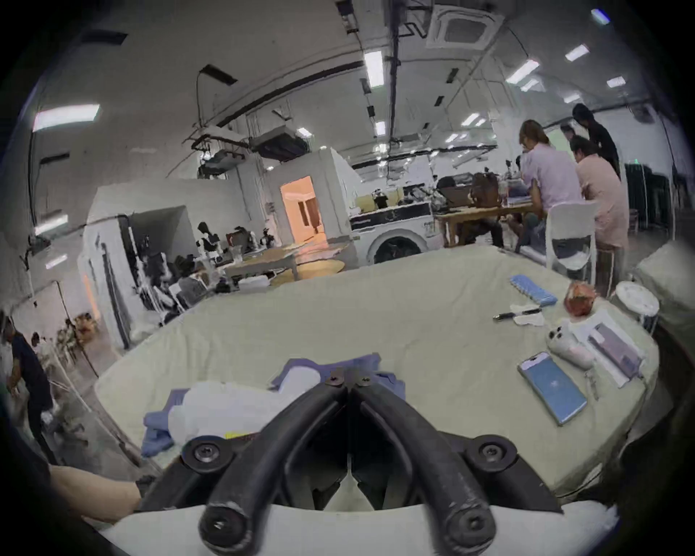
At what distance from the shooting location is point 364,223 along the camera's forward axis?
4.540 ft

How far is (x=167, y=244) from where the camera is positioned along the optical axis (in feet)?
13.625

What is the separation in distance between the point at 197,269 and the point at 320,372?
504.3 centimetres

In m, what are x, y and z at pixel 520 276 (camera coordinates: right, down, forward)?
(0.585, -0.005, 0.537)

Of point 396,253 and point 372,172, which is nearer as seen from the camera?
point 396,253

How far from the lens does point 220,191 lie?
4.944 metres

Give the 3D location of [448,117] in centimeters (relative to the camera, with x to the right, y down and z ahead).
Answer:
(402.1, -642.6, 589.1)

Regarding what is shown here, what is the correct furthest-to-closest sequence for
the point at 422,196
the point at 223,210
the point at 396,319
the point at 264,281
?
the point at 223,210
the point at 264,281
the point at 422,196
the point at 396,319

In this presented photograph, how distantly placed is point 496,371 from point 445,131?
9182mm

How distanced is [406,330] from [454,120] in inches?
355.51

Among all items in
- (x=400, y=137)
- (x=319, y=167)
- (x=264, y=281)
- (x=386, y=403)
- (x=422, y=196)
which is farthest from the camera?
(x=400, y=137)

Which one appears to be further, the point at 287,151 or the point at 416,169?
the point at 416,169

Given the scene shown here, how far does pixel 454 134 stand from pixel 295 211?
6.901 meters

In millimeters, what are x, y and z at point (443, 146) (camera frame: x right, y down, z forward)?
(3792, -5234, 6489)

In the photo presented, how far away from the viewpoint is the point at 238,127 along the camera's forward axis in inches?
178.29

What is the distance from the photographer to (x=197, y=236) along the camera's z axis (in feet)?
13.712

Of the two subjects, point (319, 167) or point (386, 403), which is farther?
point (319, 167)

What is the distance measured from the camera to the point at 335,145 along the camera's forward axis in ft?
22.414

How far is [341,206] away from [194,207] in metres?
4.211

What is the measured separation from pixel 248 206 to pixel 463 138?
828.2cm

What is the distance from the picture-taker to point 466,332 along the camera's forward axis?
0.406 m

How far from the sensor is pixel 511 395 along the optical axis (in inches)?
8.79

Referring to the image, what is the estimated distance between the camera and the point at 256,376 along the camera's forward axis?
0.434m
